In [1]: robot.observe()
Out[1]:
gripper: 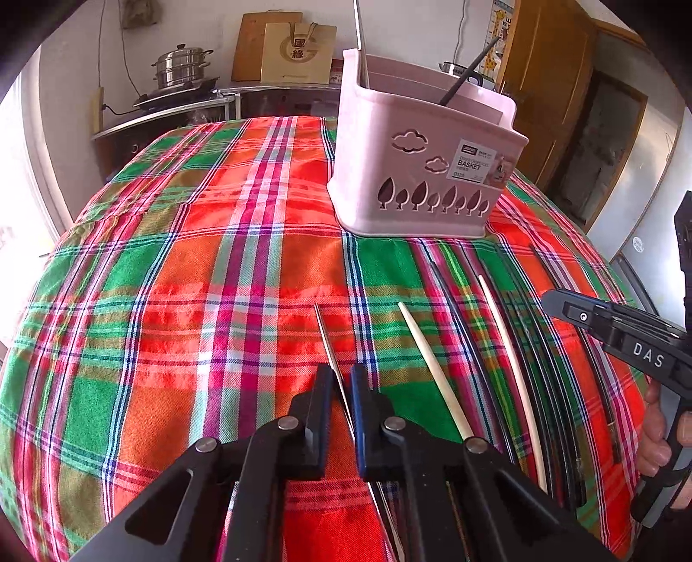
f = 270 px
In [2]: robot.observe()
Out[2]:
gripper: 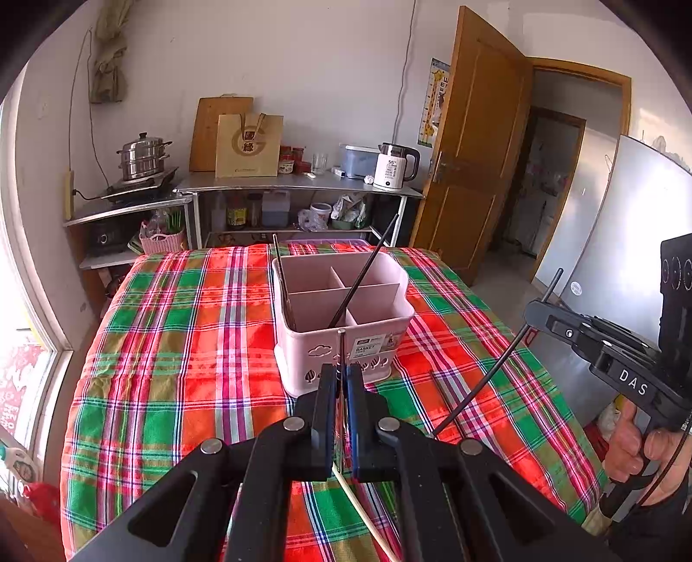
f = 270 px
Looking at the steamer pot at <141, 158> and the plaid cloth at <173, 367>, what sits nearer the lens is the plaid cloth.
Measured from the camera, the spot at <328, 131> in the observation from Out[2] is 133 cm away.
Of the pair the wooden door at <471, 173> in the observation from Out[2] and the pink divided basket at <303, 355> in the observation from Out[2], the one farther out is the wooden door.
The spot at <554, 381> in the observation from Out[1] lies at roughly 14 cm from the camera.
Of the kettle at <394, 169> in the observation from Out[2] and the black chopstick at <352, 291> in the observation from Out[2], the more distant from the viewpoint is the kettle.
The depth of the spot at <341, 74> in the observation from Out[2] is 112 cm.
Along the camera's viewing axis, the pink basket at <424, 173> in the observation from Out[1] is 17 cm out.
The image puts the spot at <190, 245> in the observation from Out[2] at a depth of 106 cm.
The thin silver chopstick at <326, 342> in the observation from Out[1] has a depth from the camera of 14 cm.
